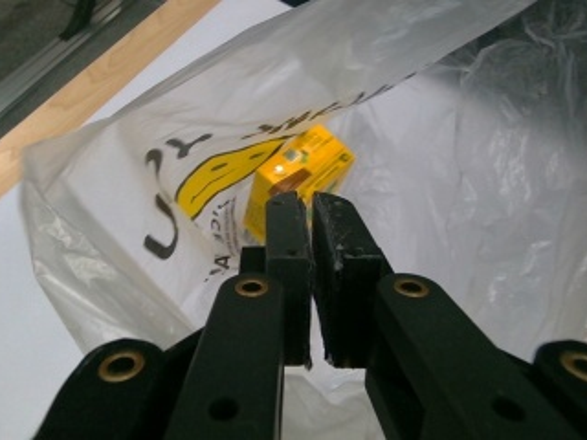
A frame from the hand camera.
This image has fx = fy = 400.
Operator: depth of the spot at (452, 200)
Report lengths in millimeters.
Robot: 414 mm
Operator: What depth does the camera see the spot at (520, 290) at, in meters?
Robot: 0.378 m
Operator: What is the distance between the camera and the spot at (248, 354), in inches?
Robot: 2.3 in
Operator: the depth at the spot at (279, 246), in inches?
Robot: 3.4 in
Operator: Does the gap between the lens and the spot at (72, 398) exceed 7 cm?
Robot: no
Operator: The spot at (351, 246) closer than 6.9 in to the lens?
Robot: yes
